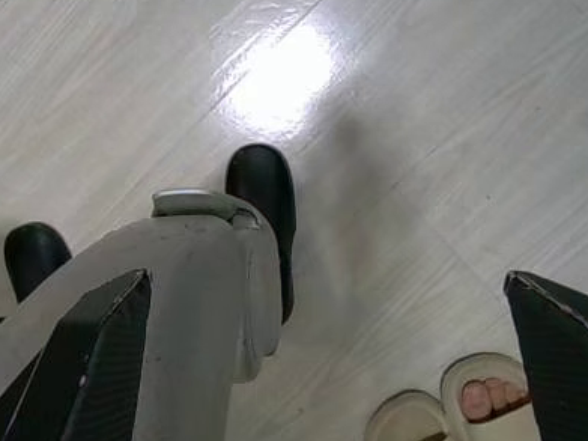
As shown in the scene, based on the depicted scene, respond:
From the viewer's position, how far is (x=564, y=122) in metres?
0.629

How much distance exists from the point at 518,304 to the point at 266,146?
1.778ft

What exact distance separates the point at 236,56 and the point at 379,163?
188 millimetres

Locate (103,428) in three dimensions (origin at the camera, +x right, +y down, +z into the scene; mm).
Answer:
(-26, 28, 83)

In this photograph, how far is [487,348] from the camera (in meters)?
0.672

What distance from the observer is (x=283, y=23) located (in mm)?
629

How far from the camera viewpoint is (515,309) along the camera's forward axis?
0.114m

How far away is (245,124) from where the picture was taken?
0.646 m

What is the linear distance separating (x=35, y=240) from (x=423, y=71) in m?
0.452

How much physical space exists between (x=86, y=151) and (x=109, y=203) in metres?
0.062

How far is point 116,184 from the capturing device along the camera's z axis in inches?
25.87

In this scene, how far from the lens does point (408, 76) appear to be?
63.1 cm

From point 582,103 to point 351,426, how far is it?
1.399ft

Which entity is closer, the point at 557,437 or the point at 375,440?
the point at 557,437

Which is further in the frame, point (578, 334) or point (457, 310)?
point (457, 310)

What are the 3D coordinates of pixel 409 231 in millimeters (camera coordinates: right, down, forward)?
(124, 11, 656)

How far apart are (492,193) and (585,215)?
0.099 meters

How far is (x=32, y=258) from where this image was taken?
652mm

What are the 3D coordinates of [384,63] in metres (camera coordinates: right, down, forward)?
(0.093, -0.163, 0.631)

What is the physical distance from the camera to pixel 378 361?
0.678 m
